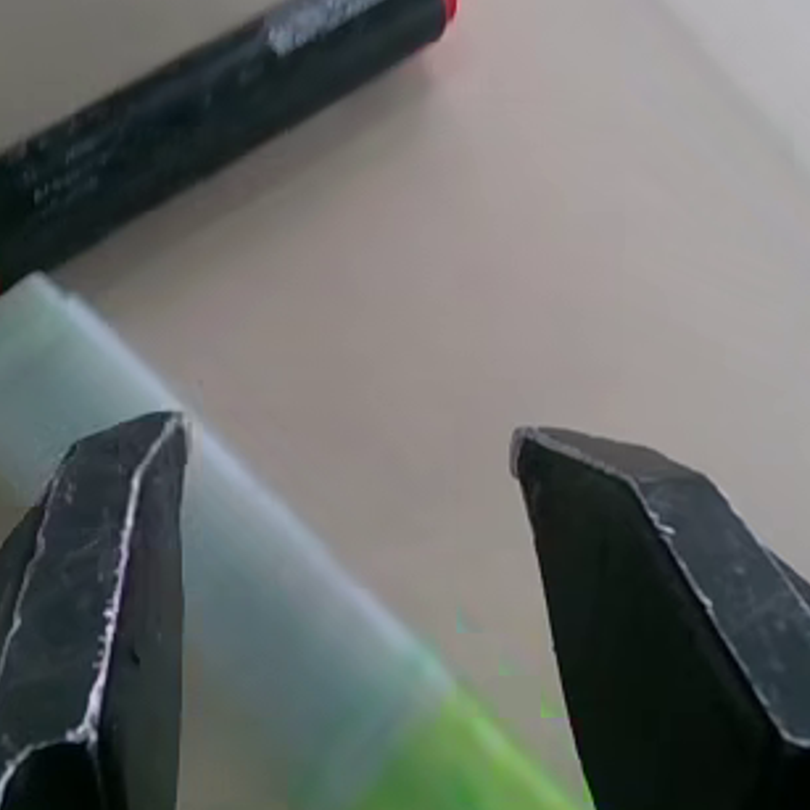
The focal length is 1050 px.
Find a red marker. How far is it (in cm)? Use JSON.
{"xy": [104, 167], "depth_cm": 14.0}
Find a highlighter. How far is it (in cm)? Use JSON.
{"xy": [265, 666], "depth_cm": 11.6}
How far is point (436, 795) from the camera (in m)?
0.111
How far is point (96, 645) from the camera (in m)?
0.064
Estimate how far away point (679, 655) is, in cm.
6.7
